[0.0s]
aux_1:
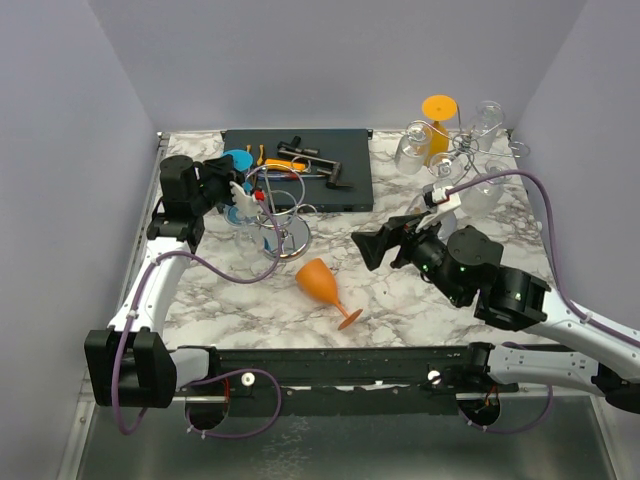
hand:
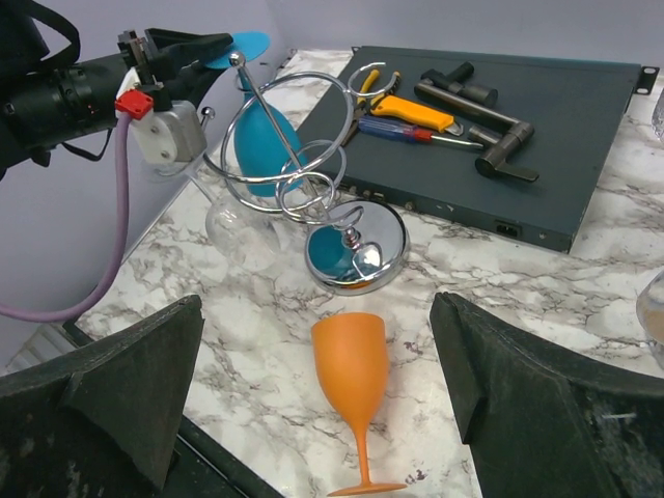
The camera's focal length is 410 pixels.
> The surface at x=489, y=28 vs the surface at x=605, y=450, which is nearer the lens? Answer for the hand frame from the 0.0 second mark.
the surface at x=605, y=450
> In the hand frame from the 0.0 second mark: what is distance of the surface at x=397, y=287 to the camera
520mm
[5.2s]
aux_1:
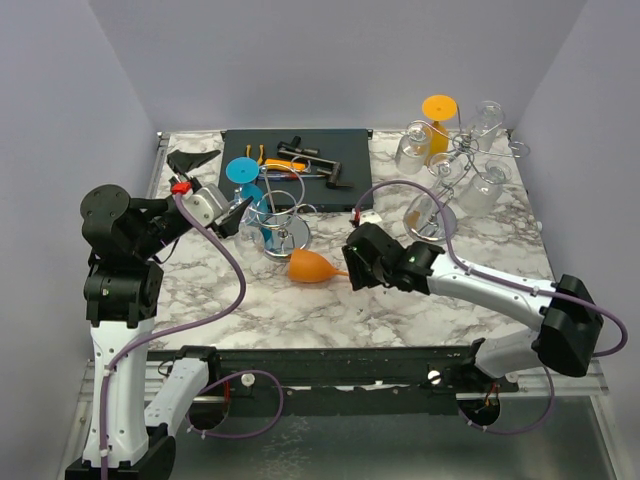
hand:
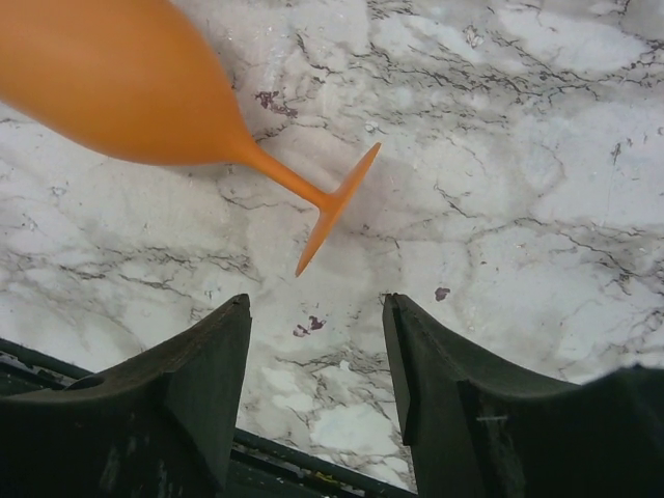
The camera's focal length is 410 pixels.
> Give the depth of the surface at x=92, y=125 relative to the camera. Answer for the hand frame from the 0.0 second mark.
345mm
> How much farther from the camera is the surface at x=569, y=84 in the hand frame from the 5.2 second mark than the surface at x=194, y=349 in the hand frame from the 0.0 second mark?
71mm
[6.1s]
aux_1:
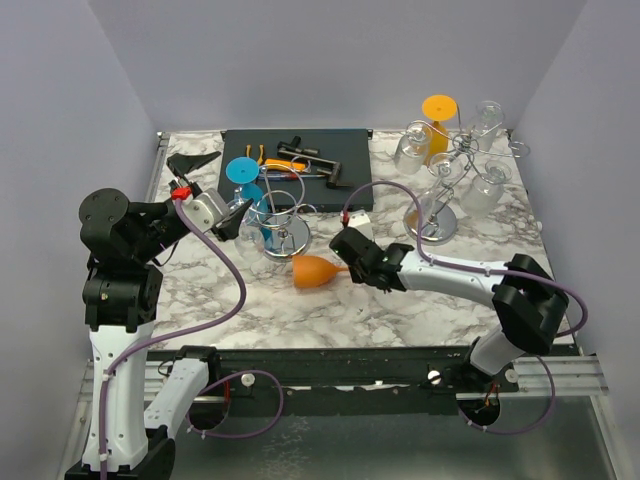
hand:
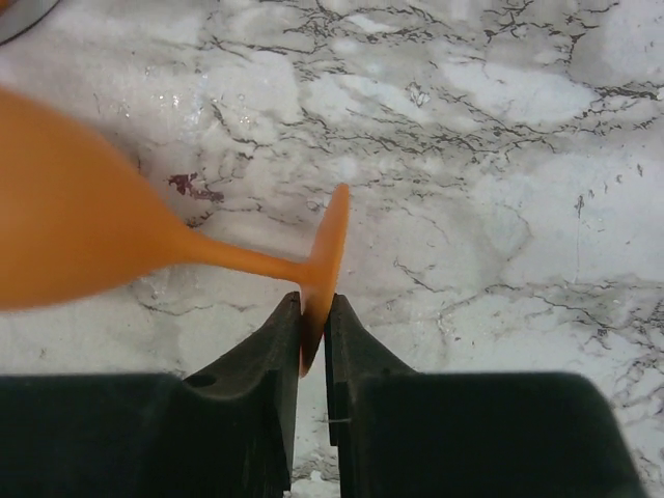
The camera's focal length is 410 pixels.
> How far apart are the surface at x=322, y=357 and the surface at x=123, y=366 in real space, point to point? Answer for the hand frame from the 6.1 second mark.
98mm
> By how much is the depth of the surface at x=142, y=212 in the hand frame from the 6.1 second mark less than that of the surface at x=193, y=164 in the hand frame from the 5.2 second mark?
36mm
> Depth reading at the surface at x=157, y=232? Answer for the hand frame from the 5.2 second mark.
250mm
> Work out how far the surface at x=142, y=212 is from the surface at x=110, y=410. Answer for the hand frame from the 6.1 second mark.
138mm
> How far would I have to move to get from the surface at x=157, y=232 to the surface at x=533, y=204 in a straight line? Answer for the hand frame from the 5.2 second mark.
223mm
